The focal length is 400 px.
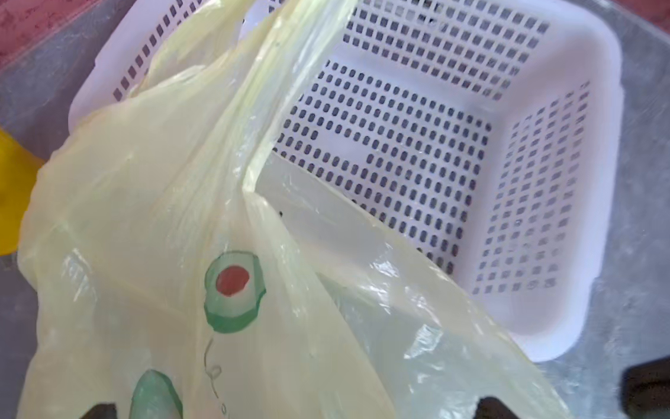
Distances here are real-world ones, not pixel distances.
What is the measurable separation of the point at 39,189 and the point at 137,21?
0.561 ft

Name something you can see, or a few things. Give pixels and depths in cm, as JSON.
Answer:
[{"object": "white perforated basket", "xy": [604, 88], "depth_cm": 31.2}]

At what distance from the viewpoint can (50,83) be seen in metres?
0.372

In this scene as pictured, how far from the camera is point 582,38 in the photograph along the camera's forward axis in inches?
13.17

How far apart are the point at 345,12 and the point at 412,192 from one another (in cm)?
25.7

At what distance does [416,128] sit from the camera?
1.309ft

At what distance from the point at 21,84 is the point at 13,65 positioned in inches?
0.94

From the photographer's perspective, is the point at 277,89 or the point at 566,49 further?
the point at 566,49

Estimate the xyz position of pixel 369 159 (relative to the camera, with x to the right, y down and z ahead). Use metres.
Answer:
(0.031, -0.045, 0.384)

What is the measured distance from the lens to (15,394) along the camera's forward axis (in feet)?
0.935

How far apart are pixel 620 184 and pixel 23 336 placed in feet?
1.782

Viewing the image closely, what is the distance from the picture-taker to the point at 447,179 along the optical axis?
38.3 centimetres

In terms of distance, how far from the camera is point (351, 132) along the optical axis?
38.7 cm

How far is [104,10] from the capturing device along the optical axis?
0.407 m

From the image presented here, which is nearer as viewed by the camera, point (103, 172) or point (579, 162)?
point (103, 172)

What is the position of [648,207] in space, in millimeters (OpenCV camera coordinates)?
(289, -3, 403)

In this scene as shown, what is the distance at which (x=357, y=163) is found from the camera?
377 mm

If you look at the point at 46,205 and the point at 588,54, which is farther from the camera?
the point at 588,54
